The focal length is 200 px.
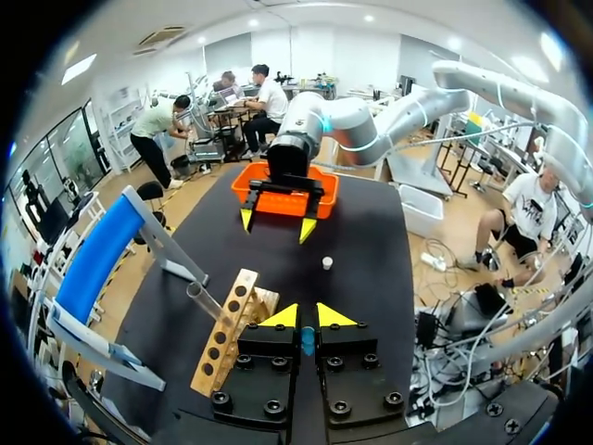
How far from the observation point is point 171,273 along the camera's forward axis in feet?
1.400

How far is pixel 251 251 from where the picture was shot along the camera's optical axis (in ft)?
1.586

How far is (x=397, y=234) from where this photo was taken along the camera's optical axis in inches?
20.49

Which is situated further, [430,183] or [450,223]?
[430,183]

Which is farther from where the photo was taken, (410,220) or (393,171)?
(393,171)

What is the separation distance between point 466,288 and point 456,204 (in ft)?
3.909

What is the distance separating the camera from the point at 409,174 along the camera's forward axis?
6.620 ft

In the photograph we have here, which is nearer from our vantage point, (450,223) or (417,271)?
(417,271)

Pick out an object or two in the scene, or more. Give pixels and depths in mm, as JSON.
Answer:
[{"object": "tube", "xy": [207, 301], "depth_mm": 202}, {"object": "small white stopper", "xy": [327, 263], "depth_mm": 428}, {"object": "orange tip box", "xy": [280, 203], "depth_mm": 535}, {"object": "wooden rack", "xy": [226, 338], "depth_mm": 262}]

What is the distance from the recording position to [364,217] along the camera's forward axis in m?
0.566

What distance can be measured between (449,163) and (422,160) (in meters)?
0.882

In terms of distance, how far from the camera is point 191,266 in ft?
1.230

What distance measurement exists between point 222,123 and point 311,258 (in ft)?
9.140

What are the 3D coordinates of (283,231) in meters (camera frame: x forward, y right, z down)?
(0.529, -0.060, -0.002)

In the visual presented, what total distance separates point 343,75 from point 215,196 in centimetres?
493.0

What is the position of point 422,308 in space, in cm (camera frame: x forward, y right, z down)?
(99.0, 70.7, 46.5)

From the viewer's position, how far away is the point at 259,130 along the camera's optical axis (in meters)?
2.146

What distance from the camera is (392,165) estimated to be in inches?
84.50
